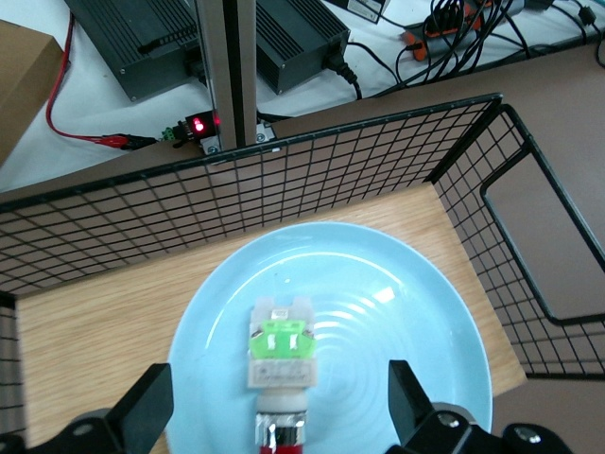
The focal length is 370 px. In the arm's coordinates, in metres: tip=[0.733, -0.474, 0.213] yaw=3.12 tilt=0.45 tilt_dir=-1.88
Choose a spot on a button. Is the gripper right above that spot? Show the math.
Button: pixel (281, 351)
Going straight down, the gripper lands at: (277, 368)
Offset right in the picture ≈ 0.002 m
Offset up in the picture ≈ 0.009 m
Picture right, in the arm's axes = (cos(yaw), sin(yaw)) = (cos(3.12), sin(3.12)) = (-1.000, 0.022)
Picture up, in the arm's axes = (-sin(yaw), cos(yaw)) = (-0.022, -1.000)
Move = offset right · picture right + offset up · picture up = 0.002 · (-1.000, 0.022) + 0.009 · (-0.022, -1.000) = (-0.002, -0.009) m
New position = tip + move = (0.733, -0.474) + (-0.002, -0.009) = (0.731, -0.483) m
Length of the move = √((-0.002)² + (-0.009)²) = 0.009 m
Lined up (within 0.02 m)? 0.009 < 0.02, so yes
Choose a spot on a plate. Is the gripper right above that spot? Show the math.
Plate: pixel (406, 322)
Going straight down, the gripper lands at: (277, 368)
Offset right in the picture ≈ 0.082 m
Offset up in the picture ≈ 0.026 m
Picture right, in the arm's axes = (cos(yaw), sin(yaw)) = (cos(3.12), sin(3.12)) = (-1.000, 0.022)
Picture up, in the arm's axes = (-sin(yaw), cos(yaw)) = (-0.022, -1.000)
Move = offset right · picture right + offset up · picture up = 0.082 · (-1.000, 0.022) + 0.026 · (-0.022, -1.000) = (-0.083, -0.024) m
New position = tip + move = (0.733, -0.474) + (-0.083, -0.024) = (0.650, -0.498) m
Length of the move = √((-0.083)² + (-0.024)²) = 0.086 m
Lined up (within 0.02 m)? 0.086 ≥ 0.02, so no
